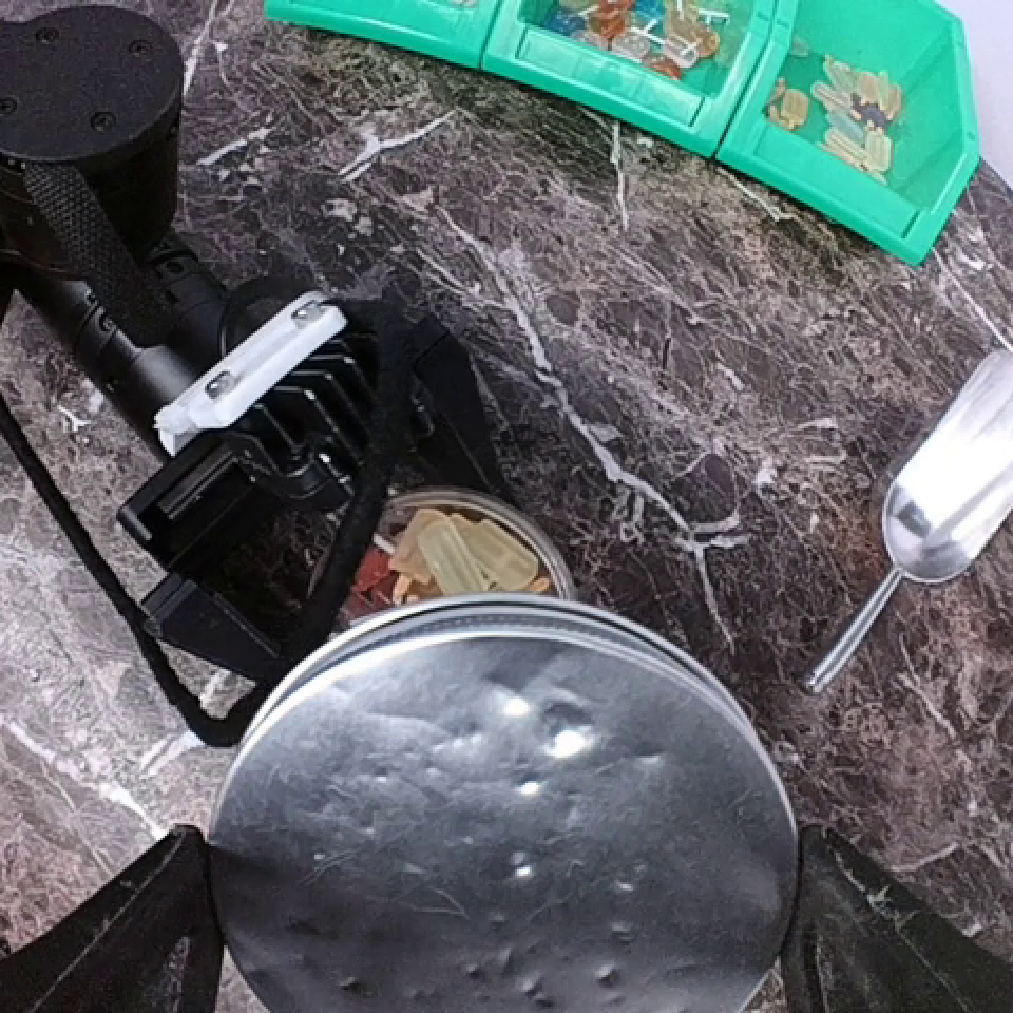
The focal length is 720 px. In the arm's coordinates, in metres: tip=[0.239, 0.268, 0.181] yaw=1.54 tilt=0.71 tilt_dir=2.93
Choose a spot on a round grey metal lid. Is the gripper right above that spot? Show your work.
Round grey metal lid: pixel (501, 807)
Going straight down, the gripper lands at: (499, 874)
Gap right in the picture ≈ -0.002 m
Gap up in the picture ≈ 0.012 m
Picture right, in the arm's axes = (cos(yaw), sin(yaw)) = (cos(1.54), sin(1.54)) = (0.031, 1.000)
Picture up, in the arm's axes = (-sin(yaw), cos(yaw)) = (-1.000, 0.031)
Move = gap right · picture right + gap up · picture up = -0.002 · (0.031, 1.000) + 0.012 · (-1.000, 0.031) = (-0.012, -0.002) m
Target = tip + move = (0.239, 0.268) + (-0.012, -0.002) = (0.227, 0.266) m
Length of the move = √((-0.012)² + (-0.002)²) = 0.012 m
Lined up (within 0.02 m)? 0.012 < 0.02, so yes
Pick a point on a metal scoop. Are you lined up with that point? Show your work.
Metal scoop: pixel (973, 465)
Going straight down, the gripper lands at: (499, 874)
Gap right in the picture ≈ 0.222 m
Gap up in the picture ≈ 0.108 m
Picture right, in the arm's axes = (cos(yaw), sin(yaw)) = (cos(1.54), sin(1.54)) = (0.031, 1.000)
Picture up, in the arm's axes = (-sin(yaw), cos(yaw)) = (-1.000, 0.031)
Move = gap right · picture right + gap up · picture up = 0.222 · (0.031, 1.000) + 0.108 · (-1.000, 0.031) = (-0.101, 0.225) m
Target = tip + move = (0.239, 0.268) + (-0.101, 0.225) = (0.138, 0.493) m
Length of the move = √((-0.101)² + 0.225²) = 0.247 m
Lined up (within 0.02 m)? 0.247 ≥ 0.02, so no
